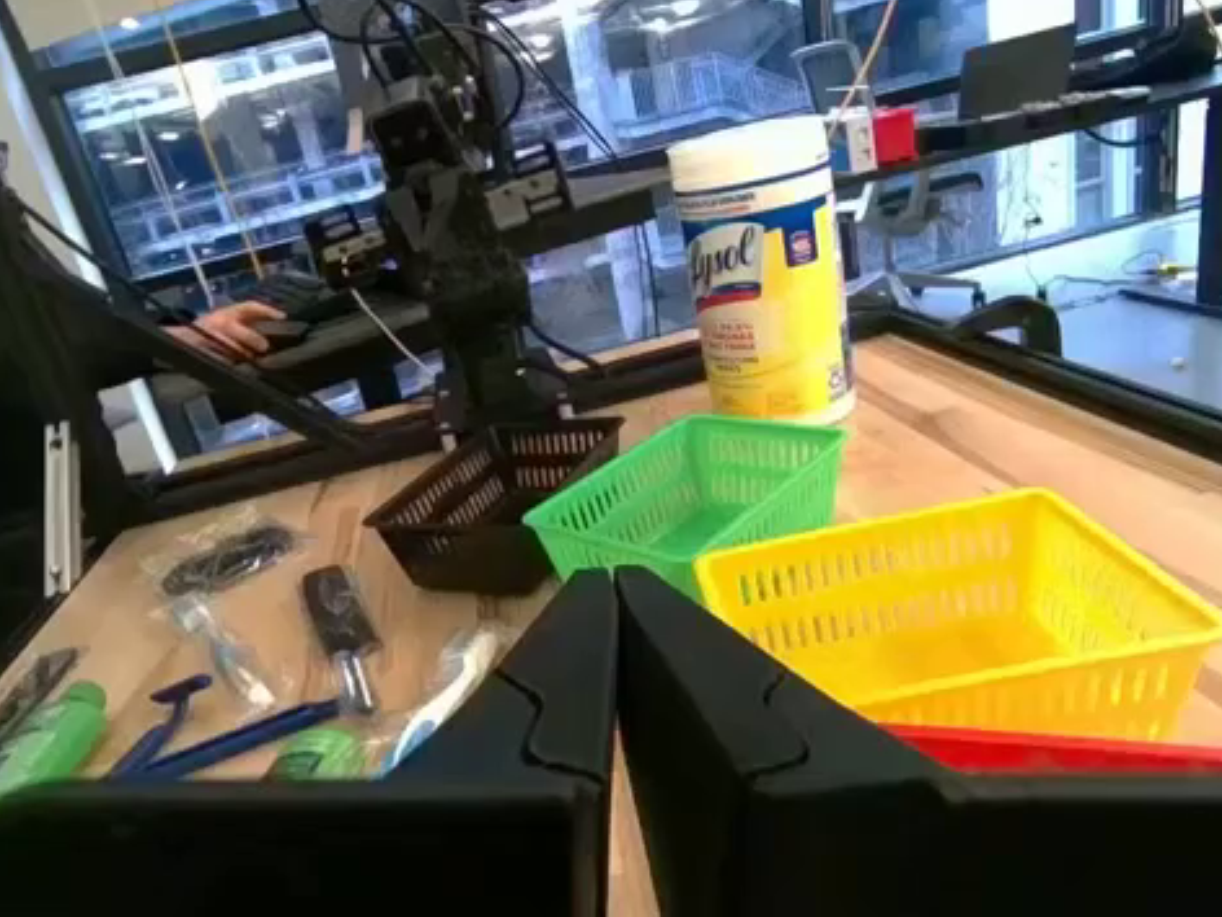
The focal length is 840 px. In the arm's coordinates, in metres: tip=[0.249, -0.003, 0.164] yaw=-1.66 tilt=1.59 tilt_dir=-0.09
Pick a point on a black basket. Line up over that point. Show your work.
Black basket: at (464, 550)
Spot straight below the gripper: below the image
Offset right in the image ≈ -0.090 m
Offset up in the image ≈ 0.333 m
Image right, in the arm's axes = (cos(yaw), sin(yaw)) = (cos(-1.66), sin(-1.66)) = (-0.089, -0.996)
Image up, in the arm's axes = (-sin(yaw), cos(yaw)) = (0.996, -0.089)
Move = offset right × image right + offset up × image up = -0.090 × (-0.089, -0.996) + 0.333 × (0.996, -0.089) = (0.340, 0.060) m
Target = tip + move = (0.249, -0.003) + (0.340, 0.060) = (0.589, 0.057) m
Length of the move = √(0.340² + 0.060²) = 0.345 m
Lined up before the move (within 0.02 m)? 0.345 ≥ 0.02, so no
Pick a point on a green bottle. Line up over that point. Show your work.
Green bottle: at (45, 752)
Spot straight below the gripper: below the image
Offset right in the image ≈ -0.294 m
Offset up in the image ≈ 0.234 m
Image right, in the arm's axes = (cos(yaw), sin(yaw)) = (cos(-1.66), sin(-1.66)) = (-0.089, -0.996)
Image up, in the arm's axes = (-sin(yaw), cos(yaw)) = (0.996, -0.089)
Move = offset right × image right + offset up × image up = -0.294 × (-0.089, -0.996) + 0.234 × (0.996, -0.089) = (0.259, 0.272) m
Target = tip + move = (0.249, -0.003) + (0.259, 0.272) = (0.508, 0.269) m
Length of the move = √(0.259² + 0.272²) = 0.376 m
Lined up before the move (within 0.02 m)? 0.376 ≥ 0.02, so no
